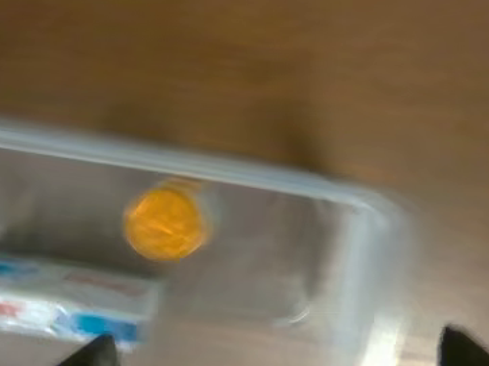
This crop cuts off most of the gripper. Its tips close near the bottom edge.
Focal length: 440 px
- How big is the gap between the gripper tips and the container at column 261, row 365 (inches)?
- 9.3 inches
